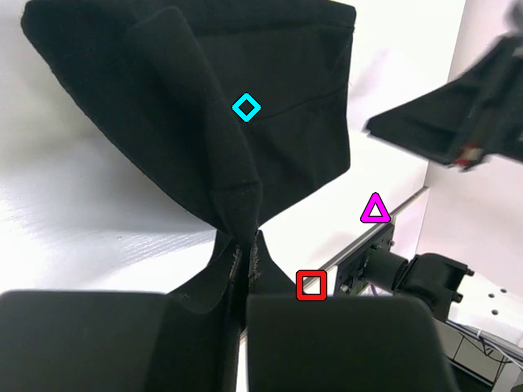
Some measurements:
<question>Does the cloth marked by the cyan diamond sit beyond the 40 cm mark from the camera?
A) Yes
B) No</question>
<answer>B</answer>
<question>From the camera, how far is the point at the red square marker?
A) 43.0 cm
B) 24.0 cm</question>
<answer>A</answer>
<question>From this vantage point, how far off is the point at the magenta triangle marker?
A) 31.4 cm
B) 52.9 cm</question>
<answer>B</answer>
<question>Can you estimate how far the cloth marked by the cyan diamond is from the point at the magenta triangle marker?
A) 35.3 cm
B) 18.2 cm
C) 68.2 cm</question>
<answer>A</answer>
